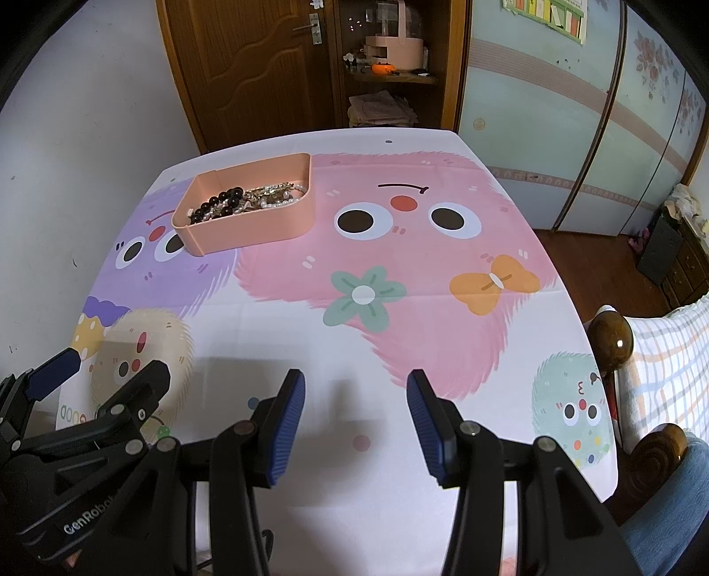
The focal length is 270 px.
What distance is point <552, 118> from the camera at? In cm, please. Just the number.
66.7
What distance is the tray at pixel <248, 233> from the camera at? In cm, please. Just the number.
27.6
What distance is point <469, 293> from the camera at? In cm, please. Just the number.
24.6
